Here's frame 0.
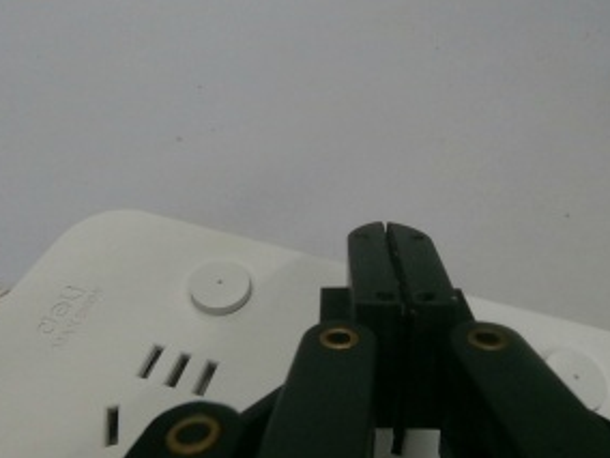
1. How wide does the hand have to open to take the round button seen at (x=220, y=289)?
roughly 0.014 m
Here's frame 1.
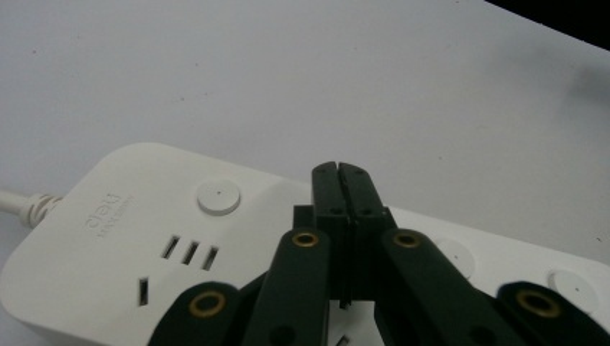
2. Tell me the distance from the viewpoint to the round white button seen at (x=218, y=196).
It's roughly 0.107 m from the lens.
